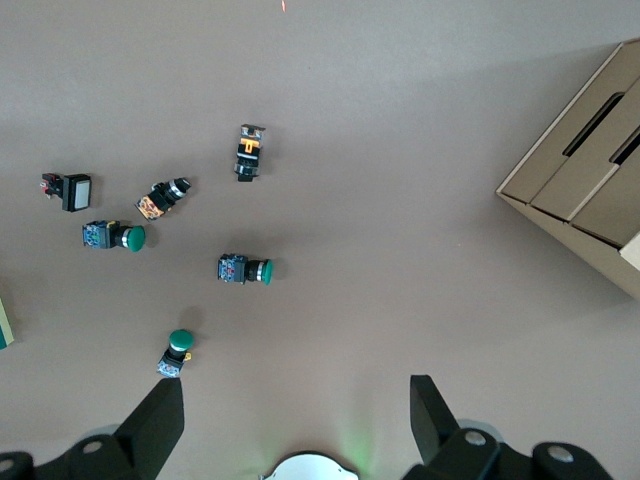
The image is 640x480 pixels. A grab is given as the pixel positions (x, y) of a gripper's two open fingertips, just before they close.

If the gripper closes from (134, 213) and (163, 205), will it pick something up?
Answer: No

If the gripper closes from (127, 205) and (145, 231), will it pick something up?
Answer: No

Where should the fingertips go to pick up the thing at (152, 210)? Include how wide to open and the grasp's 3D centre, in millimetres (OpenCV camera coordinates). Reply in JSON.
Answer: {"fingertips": [[151, 179], [180, 209]], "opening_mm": 58, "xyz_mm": [-226, -68, 557]}

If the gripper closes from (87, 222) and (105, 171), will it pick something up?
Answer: No

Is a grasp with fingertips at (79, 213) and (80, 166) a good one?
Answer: Yes

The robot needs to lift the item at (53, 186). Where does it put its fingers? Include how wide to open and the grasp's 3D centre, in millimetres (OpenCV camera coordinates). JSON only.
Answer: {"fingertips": [[69, 216], [71, 159]], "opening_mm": 86, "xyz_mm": [-363, -76, 552]}

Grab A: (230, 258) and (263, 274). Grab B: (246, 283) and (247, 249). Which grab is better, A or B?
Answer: B

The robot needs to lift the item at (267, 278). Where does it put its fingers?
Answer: [[244, 284], [246, 247]]

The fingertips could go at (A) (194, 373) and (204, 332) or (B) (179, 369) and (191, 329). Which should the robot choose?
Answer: B

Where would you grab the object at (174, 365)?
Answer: [[160, 342], [198, 350]]

